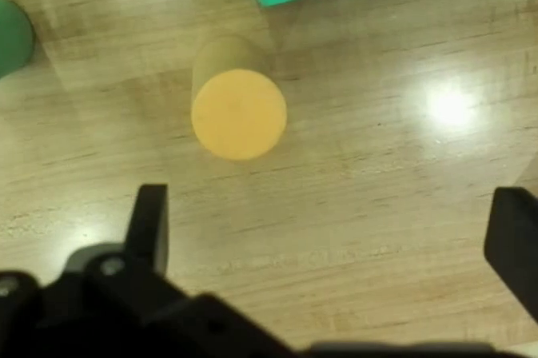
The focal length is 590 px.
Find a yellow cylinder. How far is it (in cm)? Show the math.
Location: (237, 114)
Opposite edges: (193, 98), (283, 98)
Size in the image = 283 - 193 = 90 px
Physical size: about 3.5 cm
Depth = focal length * physical size / size in the image = 590 * 3.5 / 90 = 22.9 cm
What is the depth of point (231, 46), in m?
0.272
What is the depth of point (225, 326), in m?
0.090
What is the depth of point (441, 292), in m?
0.345
